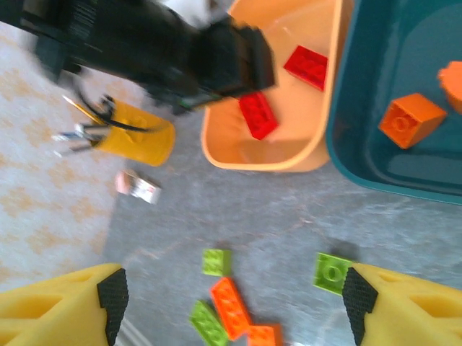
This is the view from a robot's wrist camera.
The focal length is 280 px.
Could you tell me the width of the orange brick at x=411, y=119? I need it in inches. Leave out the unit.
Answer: 1.7
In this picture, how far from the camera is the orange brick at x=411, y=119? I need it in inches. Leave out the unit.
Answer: 9.4
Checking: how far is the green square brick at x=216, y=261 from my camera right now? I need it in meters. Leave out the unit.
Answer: 0.356
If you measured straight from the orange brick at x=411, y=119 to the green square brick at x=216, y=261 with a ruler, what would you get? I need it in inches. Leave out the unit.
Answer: 10.3
